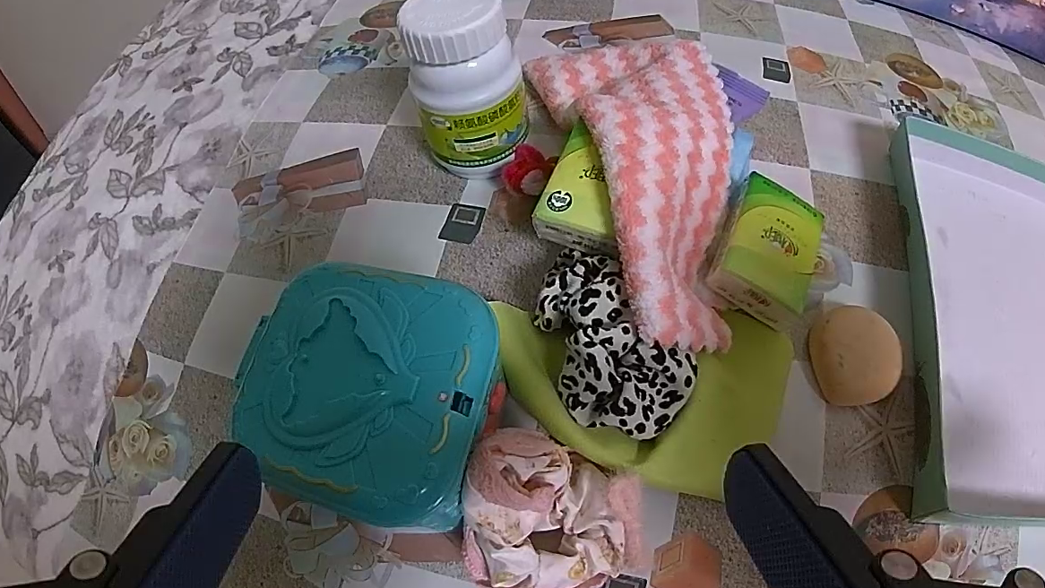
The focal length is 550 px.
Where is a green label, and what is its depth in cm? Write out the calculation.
Position in the image: (483, 137)
Edge pixels: (428, 144), (524, 117)
Span in the image = √((524 − 428)² + (144 − 117)²) = 100 px
Physical span ≈ 5.3 cm
Depth = focal length × physical span / span in the image = 550 × 5.3 / 100 = 29.1 cm
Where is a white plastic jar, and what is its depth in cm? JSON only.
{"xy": [463, 81], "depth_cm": 24.6}
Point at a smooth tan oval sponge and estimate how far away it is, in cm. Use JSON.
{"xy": [857, 356], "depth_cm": 20.8}
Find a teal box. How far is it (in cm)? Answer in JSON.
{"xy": [368, 376], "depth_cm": 16.3}
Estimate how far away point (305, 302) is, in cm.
18.0
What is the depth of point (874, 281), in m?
0.239
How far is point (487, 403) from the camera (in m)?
0.174
